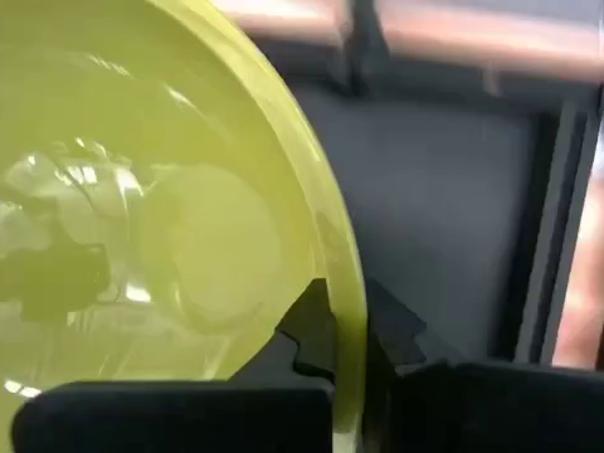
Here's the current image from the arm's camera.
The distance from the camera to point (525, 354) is 21.8 centimeters.
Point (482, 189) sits 24.6 centimeters from the camera.
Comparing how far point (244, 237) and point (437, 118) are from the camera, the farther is point (437, 118).
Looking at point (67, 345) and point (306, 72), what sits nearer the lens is point (67, 345).
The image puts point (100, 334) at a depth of 15.6 centimeters.
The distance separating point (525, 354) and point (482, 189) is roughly 9.4 centimeters.
